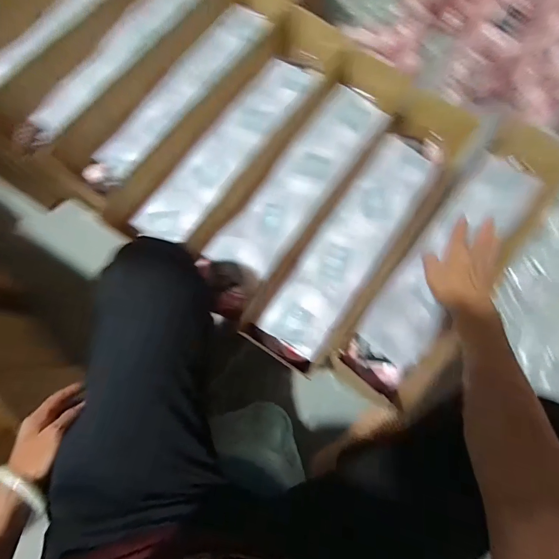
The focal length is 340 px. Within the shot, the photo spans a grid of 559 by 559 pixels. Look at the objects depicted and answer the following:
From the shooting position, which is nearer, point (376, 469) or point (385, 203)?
point (376, 469)

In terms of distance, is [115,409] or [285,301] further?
[285,301]

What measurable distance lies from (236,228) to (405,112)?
0.381 m

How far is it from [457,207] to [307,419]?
0.569 m

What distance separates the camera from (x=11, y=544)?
35.5cm

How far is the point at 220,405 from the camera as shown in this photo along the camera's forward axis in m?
0.721

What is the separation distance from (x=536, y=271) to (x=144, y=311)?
2.860 ft

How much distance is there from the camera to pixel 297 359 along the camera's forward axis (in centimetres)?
53.3

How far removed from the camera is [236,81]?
61.2 cm

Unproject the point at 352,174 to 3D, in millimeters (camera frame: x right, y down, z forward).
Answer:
(128, -183, 599)

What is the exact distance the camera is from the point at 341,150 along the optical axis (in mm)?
613

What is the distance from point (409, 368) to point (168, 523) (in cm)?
39.8

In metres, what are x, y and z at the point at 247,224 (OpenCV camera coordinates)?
(-0.056, -0.096, 0.598)

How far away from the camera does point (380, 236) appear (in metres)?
0.585

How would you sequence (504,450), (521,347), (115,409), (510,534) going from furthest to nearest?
1. (521,347)
2. (115,409)
3. (504,450)
4. (510,534)

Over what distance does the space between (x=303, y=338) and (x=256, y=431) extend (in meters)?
0.202

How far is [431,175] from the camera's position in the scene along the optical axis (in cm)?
64.2

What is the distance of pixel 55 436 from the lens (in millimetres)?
410

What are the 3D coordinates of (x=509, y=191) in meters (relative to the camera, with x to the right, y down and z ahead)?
(0.460, -0.177, 0.683)

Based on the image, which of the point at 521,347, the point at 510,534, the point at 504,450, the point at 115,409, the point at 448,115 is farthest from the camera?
the point at 521,347

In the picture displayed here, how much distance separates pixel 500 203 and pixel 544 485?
0.565m

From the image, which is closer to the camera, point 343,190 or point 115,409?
point 115,409

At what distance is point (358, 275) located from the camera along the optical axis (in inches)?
22.69
